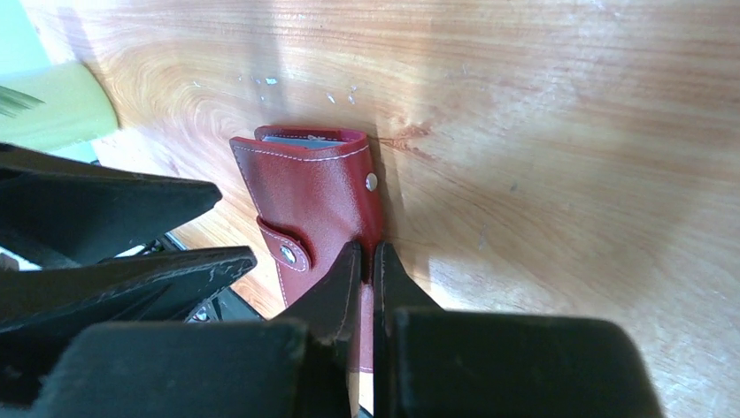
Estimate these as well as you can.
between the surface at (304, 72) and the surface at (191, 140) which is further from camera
the surface at (191, 140)
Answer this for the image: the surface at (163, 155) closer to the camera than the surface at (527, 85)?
no
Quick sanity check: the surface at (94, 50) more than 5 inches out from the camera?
yes
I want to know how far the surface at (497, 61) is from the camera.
3.6 inches
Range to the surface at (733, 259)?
3.0 inches
